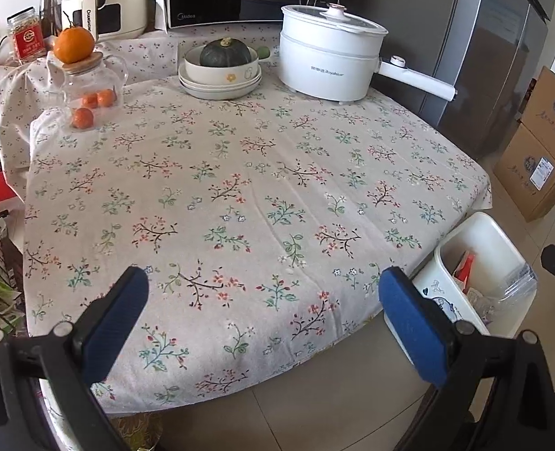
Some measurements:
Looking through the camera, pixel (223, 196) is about 13.6 inches away.
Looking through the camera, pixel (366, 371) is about 20.2 inches away.
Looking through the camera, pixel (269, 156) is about 16.0 inches away.
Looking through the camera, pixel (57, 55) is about 11.5 inches away.
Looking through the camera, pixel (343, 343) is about 21.7 inches away.
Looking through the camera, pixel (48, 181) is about 12.4 inches away.
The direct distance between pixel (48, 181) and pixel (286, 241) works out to 14.6 inches.
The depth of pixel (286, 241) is 12.4 inches.
